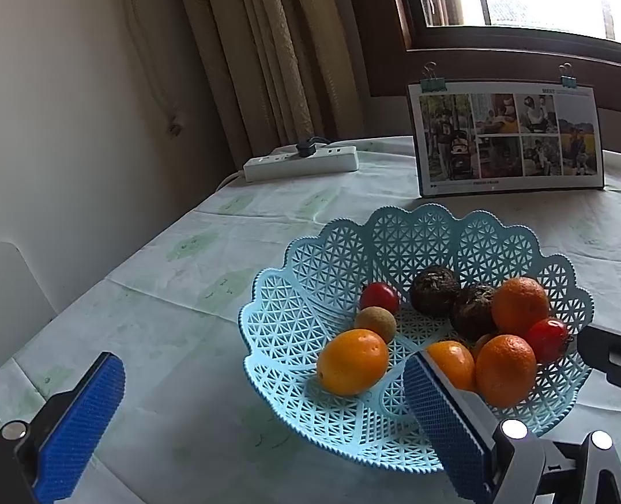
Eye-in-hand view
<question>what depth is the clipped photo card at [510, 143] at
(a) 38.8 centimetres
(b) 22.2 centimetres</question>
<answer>(a)</answer>
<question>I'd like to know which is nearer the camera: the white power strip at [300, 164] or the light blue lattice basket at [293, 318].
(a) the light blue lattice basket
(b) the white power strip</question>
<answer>(a)</answer>
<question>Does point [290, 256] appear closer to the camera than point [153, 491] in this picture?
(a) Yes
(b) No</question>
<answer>(b)</answer>
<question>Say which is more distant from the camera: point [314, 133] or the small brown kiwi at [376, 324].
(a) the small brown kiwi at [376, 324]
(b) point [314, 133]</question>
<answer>(b)</answer>
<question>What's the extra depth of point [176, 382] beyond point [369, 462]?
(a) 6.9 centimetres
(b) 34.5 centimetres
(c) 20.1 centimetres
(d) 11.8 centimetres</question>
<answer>(d)</answer>
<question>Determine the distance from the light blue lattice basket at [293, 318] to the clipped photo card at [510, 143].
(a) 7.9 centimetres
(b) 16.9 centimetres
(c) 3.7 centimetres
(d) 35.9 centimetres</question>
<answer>(d)</answer>
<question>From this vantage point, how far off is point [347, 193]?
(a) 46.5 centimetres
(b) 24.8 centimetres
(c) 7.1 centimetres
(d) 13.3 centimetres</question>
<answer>(a)</answer>
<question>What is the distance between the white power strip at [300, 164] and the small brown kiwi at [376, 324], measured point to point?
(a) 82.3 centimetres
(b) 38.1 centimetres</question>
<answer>(b)</answer>
